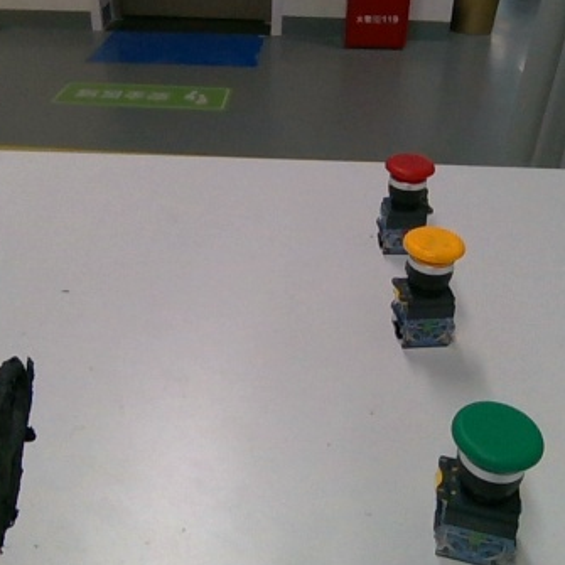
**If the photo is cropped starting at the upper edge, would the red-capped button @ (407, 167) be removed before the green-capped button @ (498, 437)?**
yes

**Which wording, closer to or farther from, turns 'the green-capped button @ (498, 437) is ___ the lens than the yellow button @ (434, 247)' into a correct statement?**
closer to

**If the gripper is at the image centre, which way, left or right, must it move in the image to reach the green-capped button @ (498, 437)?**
right

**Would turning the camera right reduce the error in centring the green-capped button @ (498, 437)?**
yes

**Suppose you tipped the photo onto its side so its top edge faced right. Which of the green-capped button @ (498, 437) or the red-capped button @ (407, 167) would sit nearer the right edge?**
the red-capped button

